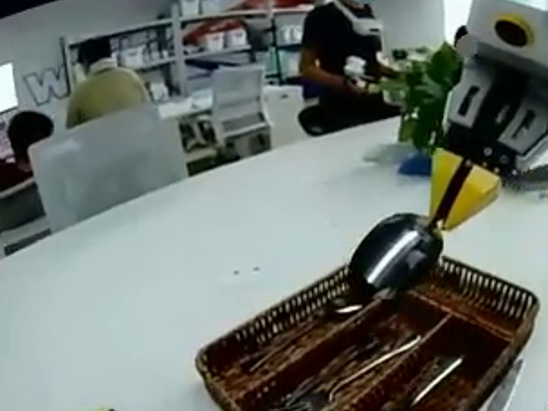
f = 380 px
> How far apart, point to point, are pixel 370,27 and pixel 347,119? Use m.
roughly 0.45 m
> Give me the range from the camera to pixel 177,35. Use m.
Close to 4.45 m.
> Between pixel 498,352 and pixel 370,27, what's closest to the camera?
The nearer one is pixel 498,352.
